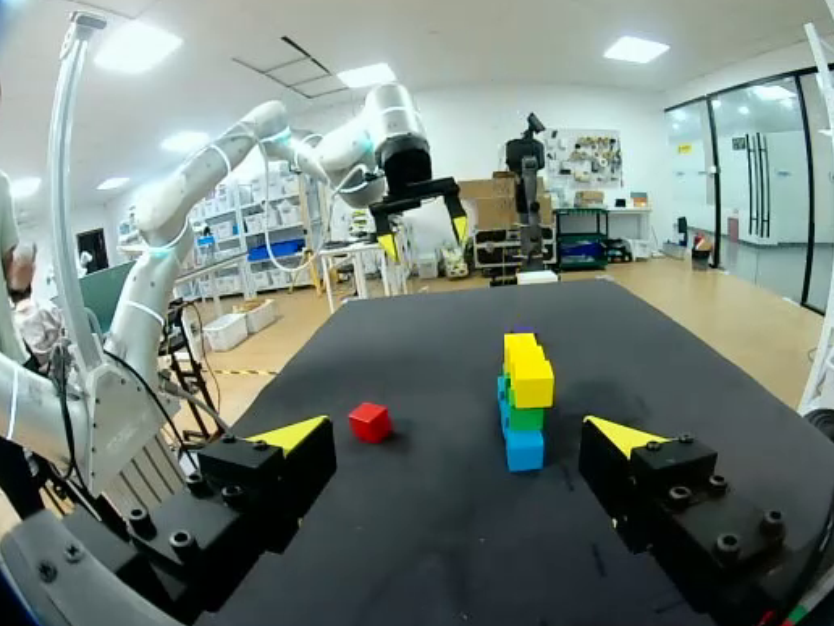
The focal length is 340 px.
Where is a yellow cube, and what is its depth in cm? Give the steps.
Pixel: (532, 382)
Opposite edges: (511, 381), (553, 381)
Apparent span = 553 - 511 = 42 px
True span ≈ 3.4 cm
Depth = focal length × true span / apparent span = 340 × 3.4 / 42 = 27.5 cm
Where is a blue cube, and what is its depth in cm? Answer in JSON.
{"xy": [526, 447], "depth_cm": 26.6}
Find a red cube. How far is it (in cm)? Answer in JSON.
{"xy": [370, 419], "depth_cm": 31.8}
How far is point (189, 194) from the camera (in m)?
0.508
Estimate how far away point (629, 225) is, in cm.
447.5
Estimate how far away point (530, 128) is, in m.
2.468
